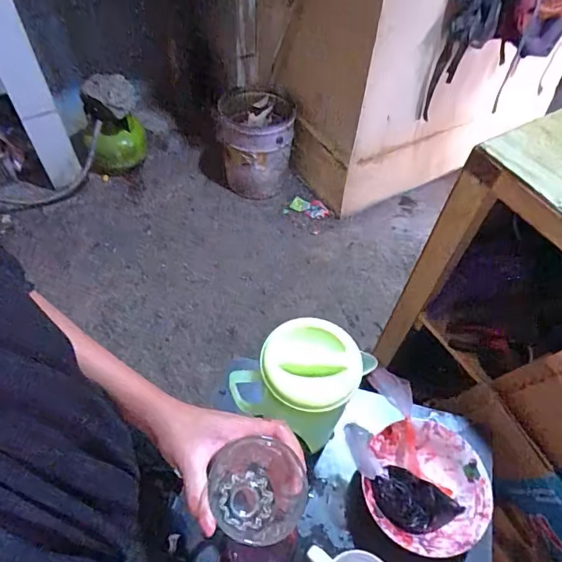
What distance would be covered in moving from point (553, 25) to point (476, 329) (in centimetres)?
113.8

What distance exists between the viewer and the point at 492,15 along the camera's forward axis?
4.456 feet

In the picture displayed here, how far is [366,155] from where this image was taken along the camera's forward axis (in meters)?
1.61

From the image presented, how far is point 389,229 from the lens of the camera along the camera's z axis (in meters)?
1.73

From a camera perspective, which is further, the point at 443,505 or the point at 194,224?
the point at 194,224

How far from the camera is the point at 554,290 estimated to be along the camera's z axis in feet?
2.23

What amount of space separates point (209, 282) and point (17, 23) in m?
1.00

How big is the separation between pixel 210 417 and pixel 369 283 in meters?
1.29

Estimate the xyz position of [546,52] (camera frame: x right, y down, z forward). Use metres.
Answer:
(0.856, -0.739, 1.473)

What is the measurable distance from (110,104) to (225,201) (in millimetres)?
527

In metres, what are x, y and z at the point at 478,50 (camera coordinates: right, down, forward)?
(0.612, -0.714, 1.416)

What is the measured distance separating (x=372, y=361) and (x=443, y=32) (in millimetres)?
1244

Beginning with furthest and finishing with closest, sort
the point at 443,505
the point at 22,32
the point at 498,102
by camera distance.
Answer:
1. the point at 498,102
2. the point at 22,32
3. the point at 443,505

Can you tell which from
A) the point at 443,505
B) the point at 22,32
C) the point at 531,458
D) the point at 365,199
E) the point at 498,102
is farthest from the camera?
the point at 365,199

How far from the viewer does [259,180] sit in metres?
1.73

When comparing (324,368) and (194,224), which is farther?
(194,224)

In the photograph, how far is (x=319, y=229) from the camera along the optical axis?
68.34 inches

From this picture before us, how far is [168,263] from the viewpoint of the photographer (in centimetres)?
163.1

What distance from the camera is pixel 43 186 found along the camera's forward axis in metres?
1.74

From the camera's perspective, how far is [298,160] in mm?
1743

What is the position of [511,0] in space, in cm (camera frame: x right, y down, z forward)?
(65.3, -79.6, 129.4)

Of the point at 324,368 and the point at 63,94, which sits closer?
the point at 324,368

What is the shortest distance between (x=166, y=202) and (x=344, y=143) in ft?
2.27
